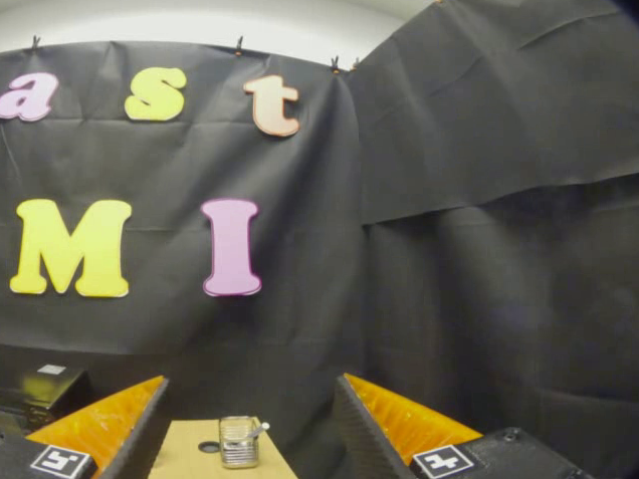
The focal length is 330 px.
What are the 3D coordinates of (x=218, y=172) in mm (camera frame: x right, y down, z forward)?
(-281, -222, 867)

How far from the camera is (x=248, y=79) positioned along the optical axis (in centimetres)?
98.2

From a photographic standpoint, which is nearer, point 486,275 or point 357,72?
point 486,275

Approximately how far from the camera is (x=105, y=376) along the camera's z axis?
0.624m

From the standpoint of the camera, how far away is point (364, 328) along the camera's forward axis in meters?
0.970

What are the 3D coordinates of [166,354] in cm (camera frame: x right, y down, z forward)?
(-38.8, 34.4, 71.6)

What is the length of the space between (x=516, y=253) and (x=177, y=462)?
82.7cm

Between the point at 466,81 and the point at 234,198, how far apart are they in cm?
74.0

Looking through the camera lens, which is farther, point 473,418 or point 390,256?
point 390,256

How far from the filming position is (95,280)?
2.179ft

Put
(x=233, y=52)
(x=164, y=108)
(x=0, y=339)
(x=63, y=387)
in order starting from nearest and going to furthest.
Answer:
(x=63, y=387)
(x=0, y=339)
(x=164, y=108)
(x=233, y=52)

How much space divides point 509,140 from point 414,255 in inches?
16.51

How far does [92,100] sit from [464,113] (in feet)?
3.439

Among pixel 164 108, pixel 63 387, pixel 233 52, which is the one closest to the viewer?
pixel 63 387

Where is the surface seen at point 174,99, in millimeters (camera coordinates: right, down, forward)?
(-424, -507, 842)

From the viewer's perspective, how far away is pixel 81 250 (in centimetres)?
65.8

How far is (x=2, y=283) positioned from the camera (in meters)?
0.524

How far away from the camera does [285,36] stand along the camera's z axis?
126.0 cm

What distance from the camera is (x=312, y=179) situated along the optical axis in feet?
3.307

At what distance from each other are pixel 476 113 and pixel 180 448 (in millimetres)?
1085

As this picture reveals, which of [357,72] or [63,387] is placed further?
[357,72]

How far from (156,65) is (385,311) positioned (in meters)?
1.154

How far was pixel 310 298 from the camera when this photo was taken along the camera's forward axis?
0.937 meters
